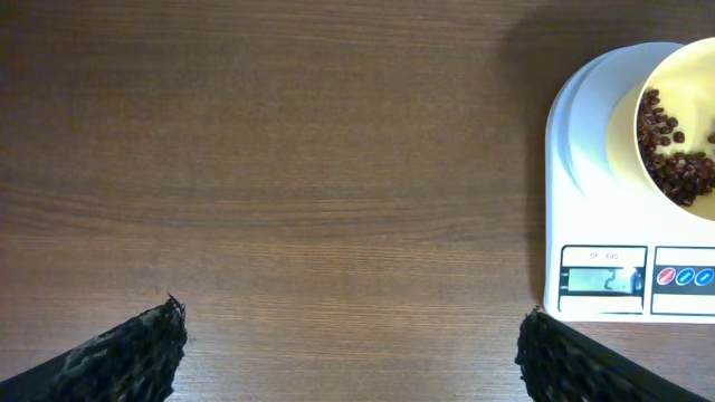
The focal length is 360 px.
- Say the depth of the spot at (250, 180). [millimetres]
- Somewhere near 313 millimetres.
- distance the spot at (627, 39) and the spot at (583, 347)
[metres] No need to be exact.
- Somewhere around 0.36 metres.
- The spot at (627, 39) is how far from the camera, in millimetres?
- The camera is 317 millimetres from the spot at (627, 39).
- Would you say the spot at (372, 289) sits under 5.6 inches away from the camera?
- no
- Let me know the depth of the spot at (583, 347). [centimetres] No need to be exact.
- I'd estimate 7 centimetres.
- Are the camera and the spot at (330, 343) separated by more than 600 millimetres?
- no
